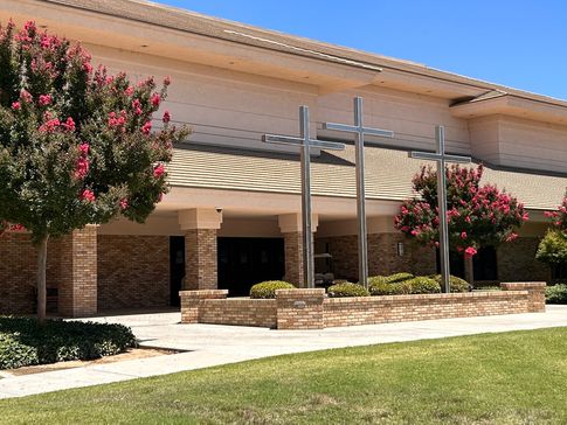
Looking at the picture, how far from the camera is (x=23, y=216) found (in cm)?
1379

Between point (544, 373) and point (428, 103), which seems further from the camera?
point (428, 103)

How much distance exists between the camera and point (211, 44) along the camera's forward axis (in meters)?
26.3

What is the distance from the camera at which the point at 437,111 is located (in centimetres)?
3771

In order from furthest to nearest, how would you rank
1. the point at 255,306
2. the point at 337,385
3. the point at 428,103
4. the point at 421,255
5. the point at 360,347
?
1. the point at 428,103
2. the point at 421,255
3. the point at 255,306
4. the point at 360,347
5. the point at 337,385

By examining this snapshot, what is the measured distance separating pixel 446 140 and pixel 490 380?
29.1 m

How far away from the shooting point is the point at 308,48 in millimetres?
34675

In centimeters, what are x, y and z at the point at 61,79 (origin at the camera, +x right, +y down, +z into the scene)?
(-431, -258, 1496)

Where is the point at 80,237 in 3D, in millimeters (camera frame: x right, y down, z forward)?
(-5834, 721, 22103)

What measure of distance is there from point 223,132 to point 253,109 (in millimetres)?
1697

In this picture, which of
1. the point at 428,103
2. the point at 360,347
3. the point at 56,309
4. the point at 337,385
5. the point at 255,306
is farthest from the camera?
the point at 428,103

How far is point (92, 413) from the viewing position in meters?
8.12

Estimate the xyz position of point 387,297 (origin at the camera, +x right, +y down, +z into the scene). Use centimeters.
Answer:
(261, 213, 1921)

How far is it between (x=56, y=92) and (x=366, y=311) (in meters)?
8.85

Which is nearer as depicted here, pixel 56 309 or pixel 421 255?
pixel 56 309

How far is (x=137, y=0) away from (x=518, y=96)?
60.3 feet

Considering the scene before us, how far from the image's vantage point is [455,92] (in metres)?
37.2

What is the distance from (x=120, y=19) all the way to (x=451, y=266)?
17.0 metres

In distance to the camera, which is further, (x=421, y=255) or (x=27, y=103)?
(x=421, y=255)

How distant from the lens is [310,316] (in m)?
17.4

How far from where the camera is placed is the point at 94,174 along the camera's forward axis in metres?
14.3

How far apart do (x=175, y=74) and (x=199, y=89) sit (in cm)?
108

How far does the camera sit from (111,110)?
14.9 m
